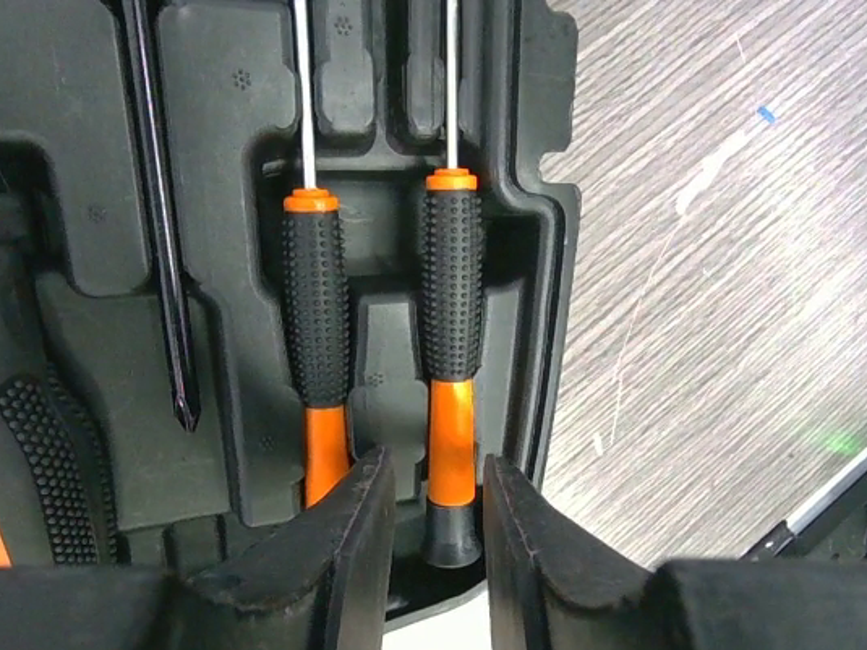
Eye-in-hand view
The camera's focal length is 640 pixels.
<question>A box must be placed so both the slim screwdriver at x=316, y=279 and the fat orange-handled screwdriver at x=17, y=493 are to its right in the image. Which one should it sit just beside, the fat orange-handled screwdriver at x=17, y=493 or the slim screwdriver at x=316, y=279?</question>
<answer>the fat orange-handled screwdriver</answer>
<question>Is the claim 'the fat orange-handled screwdriver at x=17, y=493 is not on the right side of the photo' correct?</question>
<answer>yes</answer>
<question>Scanning the image left to right, which of the slim screwdriver at x=316, y=279 or the large screwdriver at x=452, y=295 would the arm reach last?</question>
<answer>the large screwdriver</answer>
